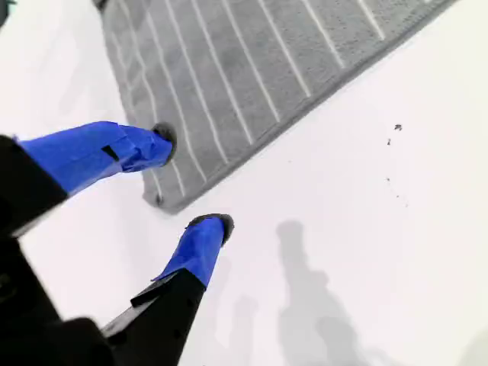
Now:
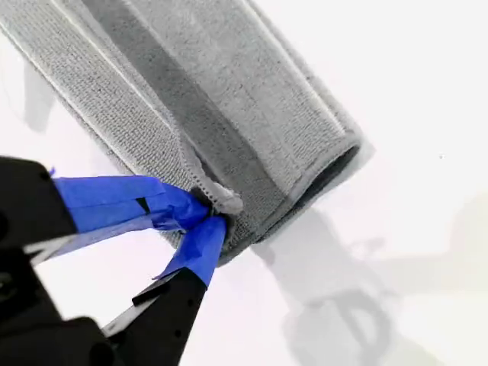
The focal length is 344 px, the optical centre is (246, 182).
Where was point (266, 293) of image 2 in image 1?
[156, 245]
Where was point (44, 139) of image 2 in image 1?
[52, 100]
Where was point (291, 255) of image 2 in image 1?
[179, 218]
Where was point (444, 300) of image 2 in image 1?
[258, 267]
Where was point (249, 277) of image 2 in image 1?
[149, 231]
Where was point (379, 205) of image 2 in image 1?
[237, 190]
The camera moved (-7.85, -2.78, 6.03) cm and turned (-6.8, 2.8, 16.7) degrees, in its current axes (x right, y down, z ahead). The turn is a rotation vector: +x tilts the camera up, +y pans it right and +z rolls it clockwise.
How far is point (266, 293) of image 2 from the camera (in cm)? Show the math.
In image 1: (156, 245)
Lens distortion: small
With the camera's turn undone = (156, 245) rotated by (6.8, -2.8, -16.7) degrees = (156, 230)
Disparity in x = 156 − 266 = -110 px
Pixels from centre = 156 − 246 = -90 px
Depth = (focal length × move right − pixels from centre × move ahead) / disparity = (344 × (-7.85) − (-90) × 6.03) / (-110) = (-2700.4 − (-542.7)) / (-110) = -2157.7 / (-110) = 19.6 cm
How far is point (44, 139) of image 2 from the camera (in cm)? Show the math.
In image 1: (52, 100)
Lens distortion: small
With the camera's turn undone = (52, 100) rotated by (6.8, -2.8, -16.7) degrees = (1, 119)
Disparity in x = 1 − 44 = -43 px
Pixels from centre = 1 − 246 = -245 px
Depth = (focal length × move right − pixels from centre × move ahead) / disparity = (344 × (-7.85) − (-245) × 6.03) / (-43) = (-2700.4 − (-1477.35)) / (-43) = -1223.05 / (-43) = 28.4 cm
